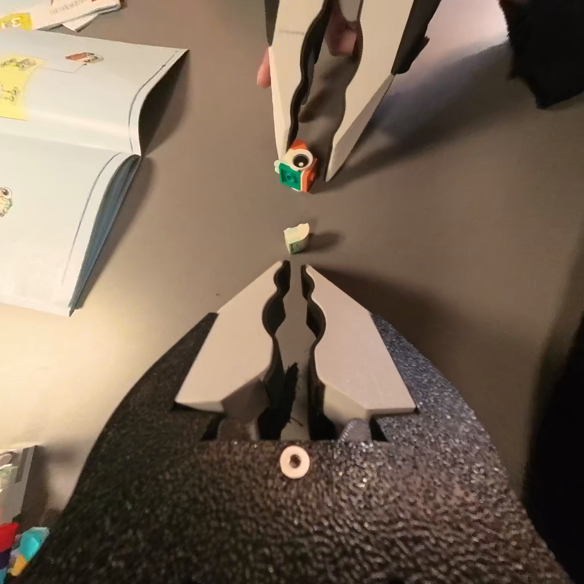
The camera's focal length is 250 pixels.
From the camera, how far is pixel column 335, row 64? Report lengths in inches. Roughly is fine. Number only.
8
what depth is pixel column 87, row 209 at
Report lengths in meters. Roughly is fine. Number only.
0.16
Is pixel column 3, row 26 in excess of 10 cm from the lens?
yep
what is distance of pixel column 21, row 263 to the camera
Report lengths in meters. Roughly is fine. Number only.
0.16
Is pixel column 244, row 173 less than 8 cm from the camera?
nope
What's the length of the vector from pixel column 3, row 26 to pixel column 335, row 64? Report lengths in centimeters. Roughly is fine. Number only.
32
